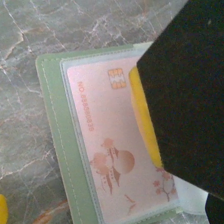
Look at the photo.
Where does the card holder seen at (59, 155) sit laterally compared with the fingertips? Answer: I'd say 2.4 cm to the left.
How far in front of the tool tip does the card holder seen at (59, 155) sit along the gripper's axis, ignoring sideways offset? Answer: Around 1.9 cm to go.
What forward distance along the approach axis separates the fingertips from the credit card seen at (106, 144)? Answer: Something like 2.5 cm.
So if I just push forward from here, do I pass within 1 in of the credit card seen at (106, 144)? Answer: Yes.
